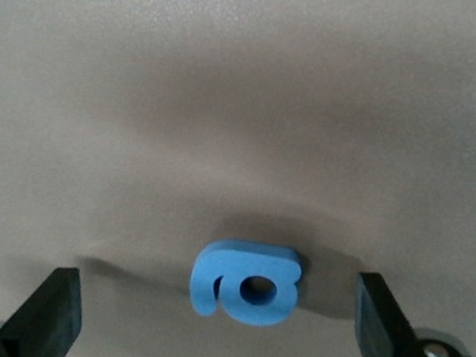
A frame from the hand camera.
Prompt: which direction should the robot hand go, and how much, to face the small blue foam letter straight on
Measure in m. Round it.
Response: Right 0.00 m; up 0.02 m

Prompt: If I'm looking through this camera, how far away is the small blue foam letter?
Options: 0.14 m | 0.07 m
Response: 0.14 m

